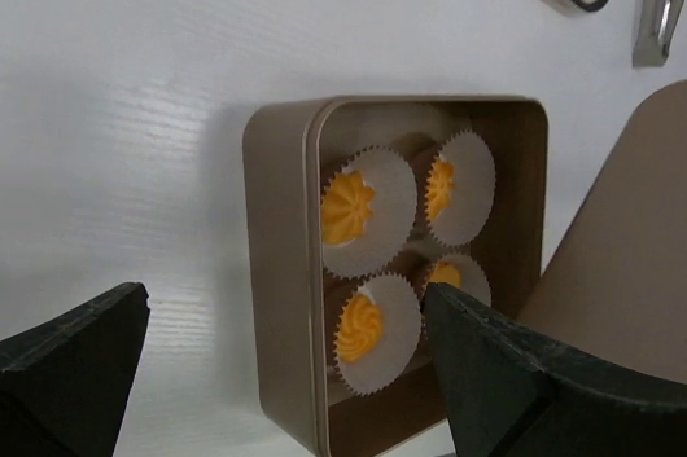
The axial distance from the jaws to the orange-yellow cookie at pixel <348, 197> is 11 cm.
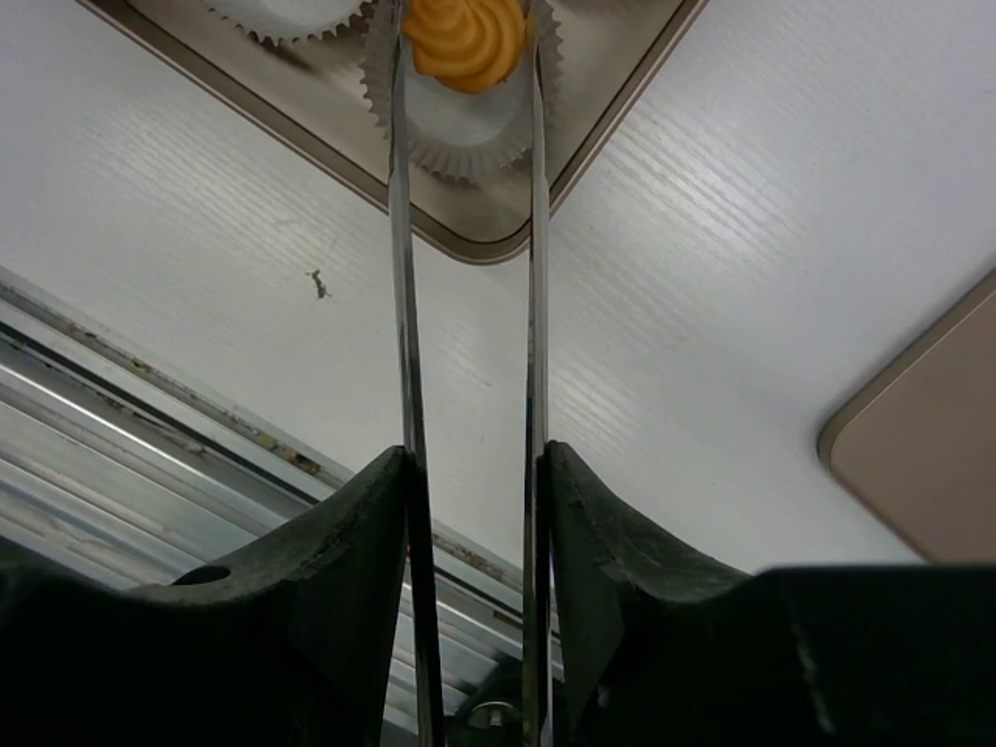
The axial distance from the jaws to the paper cup at pixel <464, 136> is 14 cm.
